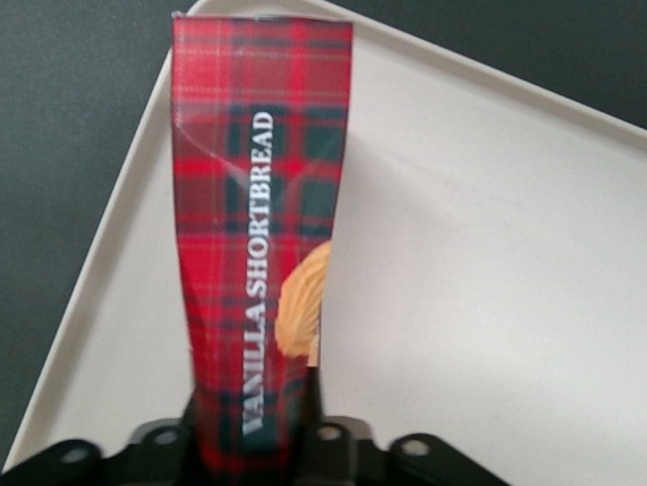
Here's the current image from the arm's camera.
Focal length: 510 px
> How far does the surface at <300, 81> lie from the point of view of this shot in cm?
10.2 centimeters
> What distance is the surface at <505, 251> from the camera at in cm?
23.3 centimeters
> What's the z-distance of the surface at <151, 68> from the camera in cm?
21.6 centimeters
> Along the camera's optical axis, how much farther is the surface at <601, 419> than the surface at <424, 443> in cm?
12.8 centimeters
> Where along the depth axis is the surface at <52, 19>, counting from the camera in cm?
21.1 centimeters
